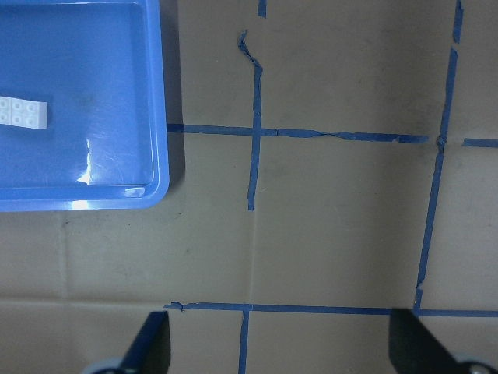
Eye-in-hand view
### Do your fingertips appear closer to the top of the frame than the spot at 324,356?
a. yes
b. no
a

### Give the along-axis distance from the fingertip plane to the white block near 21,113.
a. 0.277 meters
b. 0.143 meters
a

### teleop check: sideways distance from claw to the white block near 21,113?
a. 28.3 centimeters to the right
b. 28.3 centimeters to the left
b

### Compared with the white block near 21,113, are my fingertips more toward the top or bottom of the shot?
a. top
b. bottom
b

